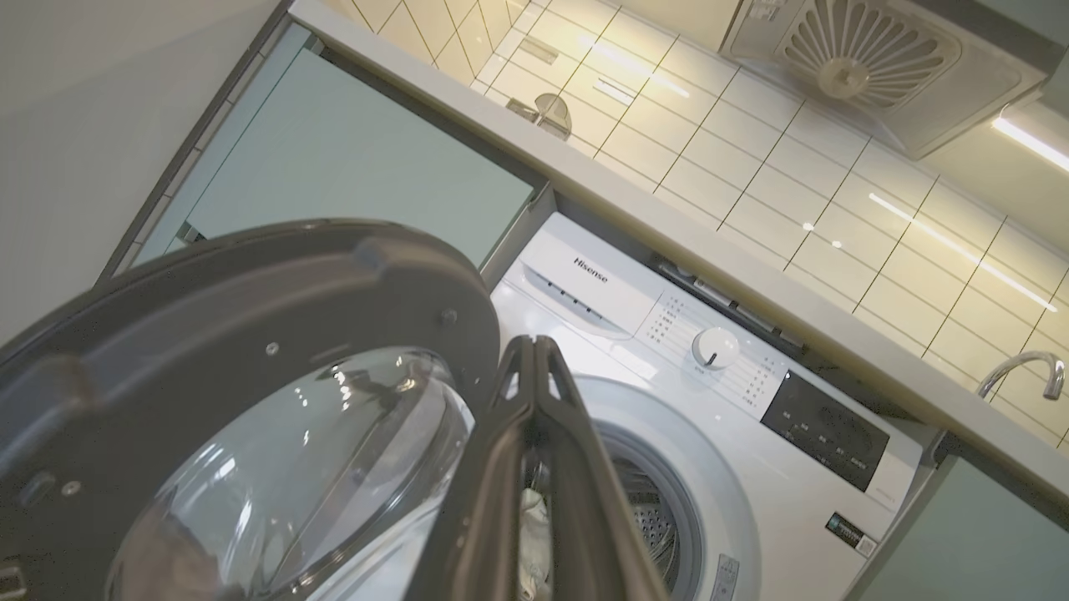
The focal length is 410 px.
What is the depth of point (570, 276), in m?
0.564
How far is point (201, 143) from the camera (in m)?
0.708
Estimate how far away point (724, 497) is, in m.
0.496
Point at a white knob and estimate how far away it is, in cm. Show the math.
Location: (714, 347)
Edges: (692, 352), (738, 344)
Apparent size = √((738 - 692)² + (352 - 344)²) = 47 px
Physical size ≈ 6.1 cm
Depth = focal length · physical size / apparent size = 410 · 6.1 / 47 = 53.2 cm
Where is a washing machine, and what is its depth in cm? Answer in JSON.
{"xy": [246, 395], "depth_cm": 20.5}
